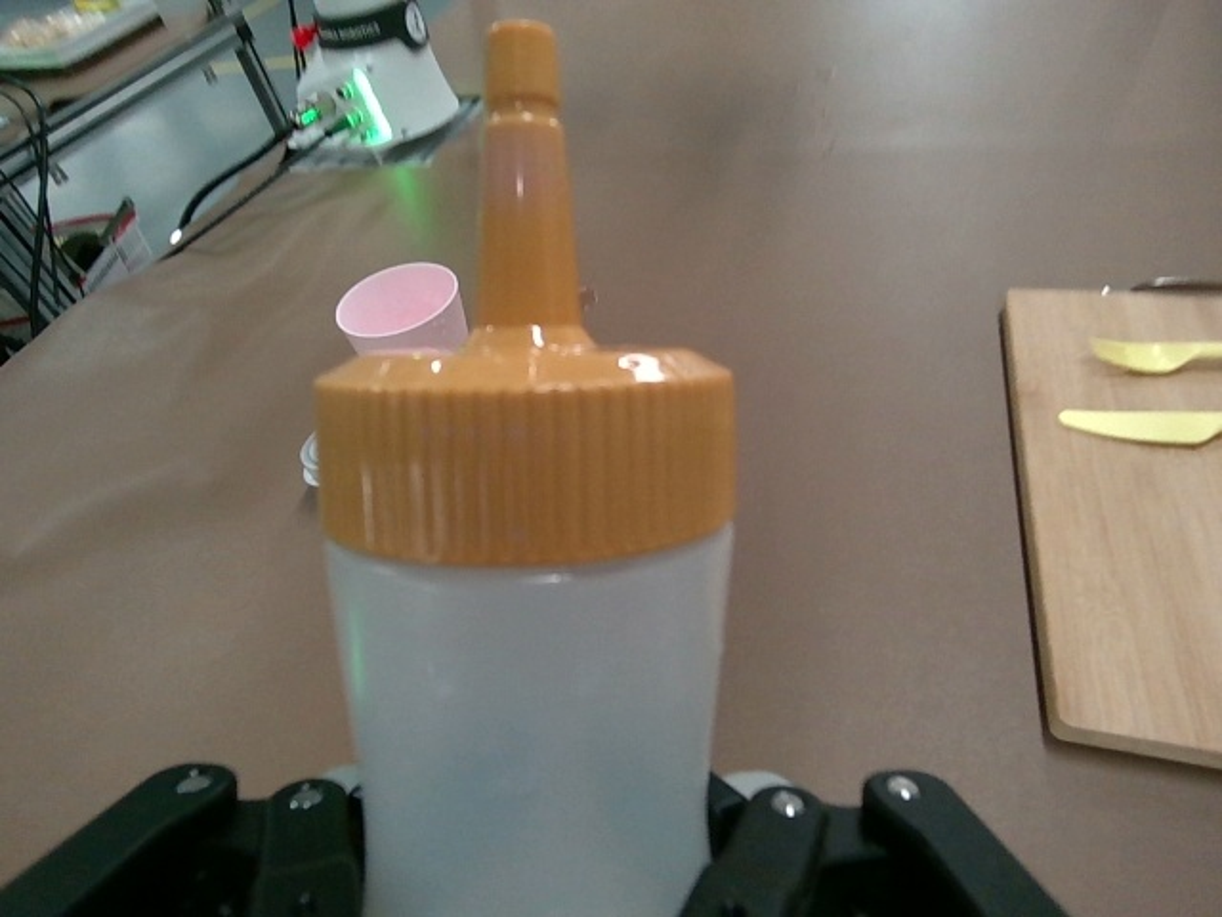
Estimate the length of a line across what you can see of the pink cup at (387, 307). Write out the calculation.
True size ≈ 8.0 cm
Opposite edges: (336, 310), (460, 305)
Size in pixels = √((460 - 336)² + (310 - 305)²) = 124 px
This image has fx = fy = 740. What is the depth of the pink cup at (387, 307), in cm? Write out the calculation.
Distance from the camera = focal length × true size / size in pixels = 740 × 8.0 / 124 = 47.7 cm
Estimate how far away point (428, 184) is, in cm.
83.3
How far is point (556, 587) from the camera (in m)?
0.08
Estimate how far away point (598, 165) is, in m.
0.80
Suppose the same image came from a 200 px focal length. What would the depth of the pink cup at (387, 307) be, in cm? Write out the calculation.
Distance from the camera = focal length × true size / size in pixels = 200 × 8.0 / 124 = 12.9 cm
